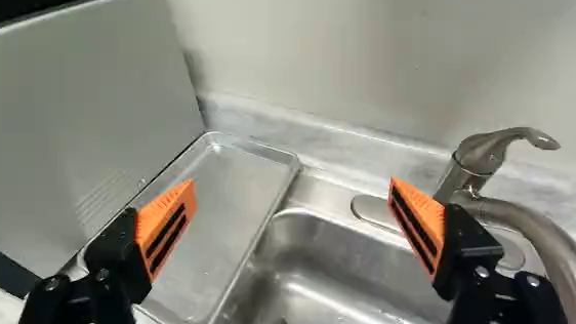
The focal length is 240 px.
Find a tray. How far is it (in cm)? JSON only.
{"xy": [243, 177], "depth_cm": 47.7}
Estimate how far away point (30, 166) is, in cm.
26.4
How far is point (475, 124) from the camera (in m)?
0.373
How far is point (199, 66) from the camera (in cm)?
52.3
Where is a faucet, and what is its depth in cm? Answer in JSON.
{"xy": [466, 162], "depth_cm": 28.8}
